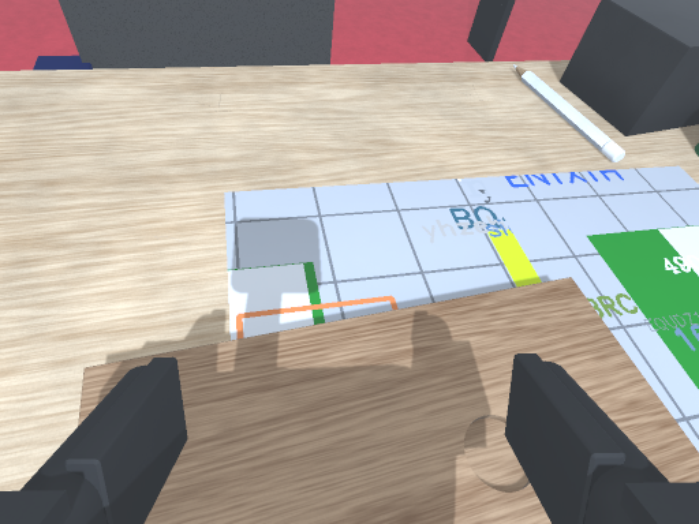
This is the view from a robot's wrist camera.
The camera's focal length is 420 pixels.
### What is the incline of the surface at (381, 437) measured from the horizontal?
0°

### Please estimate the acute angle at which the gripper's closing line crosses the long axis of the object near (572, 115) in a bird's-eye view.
70°

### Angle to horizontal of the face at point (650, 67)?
90°

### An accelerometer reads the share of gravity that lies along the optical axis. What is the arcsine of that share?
51°

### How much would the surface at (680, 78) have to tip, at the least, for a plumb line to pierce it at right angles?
90°

